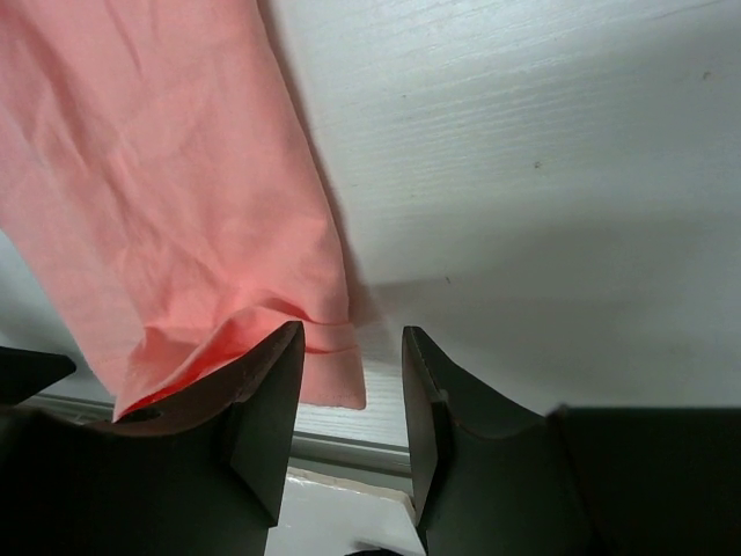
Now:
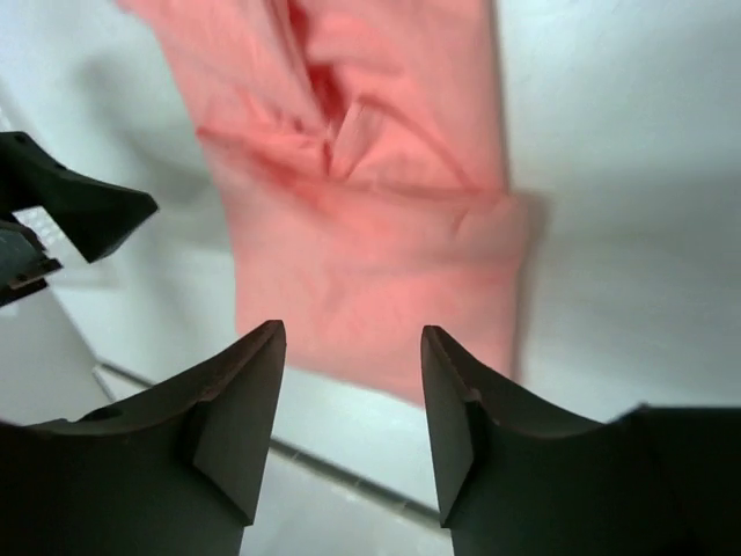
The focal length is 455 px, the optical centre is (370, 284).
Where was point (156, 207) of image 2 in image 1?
moved
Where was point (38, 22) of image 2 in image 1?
out of view
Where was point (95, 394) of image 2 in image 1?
out of view
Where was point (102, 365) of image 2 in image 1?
out of view
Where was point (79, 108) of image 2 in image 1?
out of view
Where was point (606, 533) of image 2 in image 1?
on the gripper
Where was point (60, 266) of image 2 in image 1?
out of view
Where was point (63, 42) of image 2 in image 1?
out of view
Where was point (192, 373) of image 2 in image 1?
on the gripper
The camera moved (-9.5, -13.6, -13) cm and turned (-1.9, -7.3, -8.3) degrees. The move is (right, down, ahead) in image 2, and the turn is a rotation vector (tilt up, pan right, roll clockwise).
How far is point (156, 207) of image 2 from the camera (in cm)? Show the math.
In image 1: it moved, so can't triangulate
Estimated depth: about 31.7 cm
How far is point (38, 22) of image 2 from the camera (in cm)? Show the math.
In image 1: out of view, so can't triangulate
Estimated depth: about 35.7 cm
